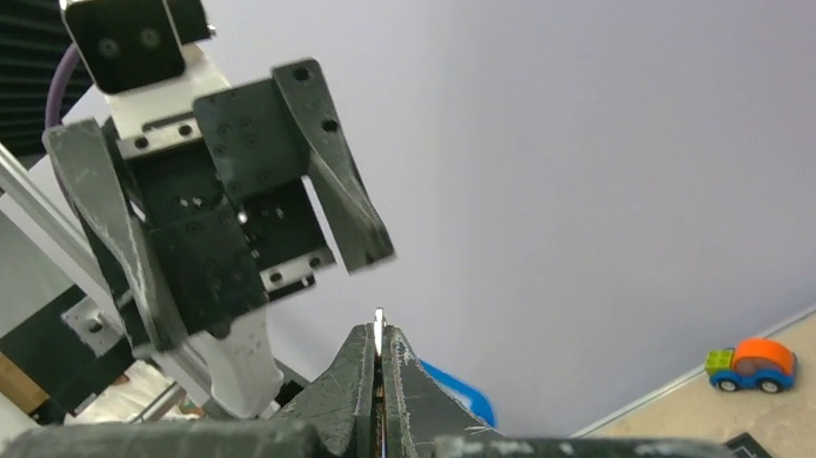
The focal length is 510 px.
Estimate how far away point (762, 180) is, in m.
0.70
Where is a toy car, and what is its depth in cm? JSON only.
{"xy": [757, 364], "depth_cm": 65.3}
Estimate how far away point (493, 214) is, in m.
0.76
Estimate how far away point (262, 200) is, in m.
0.24
